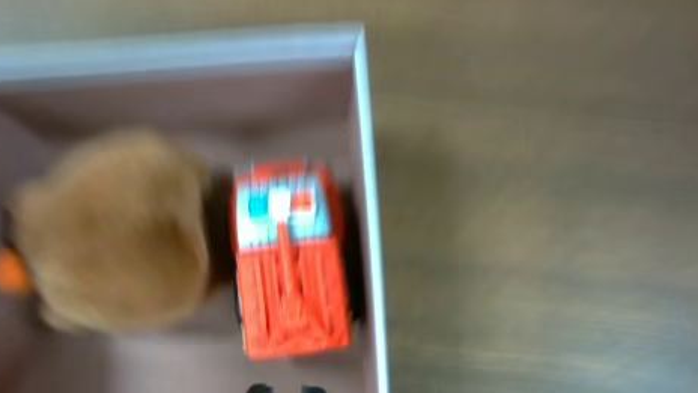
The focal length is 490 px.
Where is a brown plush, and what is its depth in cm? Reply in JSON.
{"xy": [107, 217], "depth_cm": 21.2}
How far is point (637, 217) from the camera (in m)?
0.27
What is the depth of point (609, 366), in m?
0.26
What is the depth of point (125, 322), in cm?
21.9
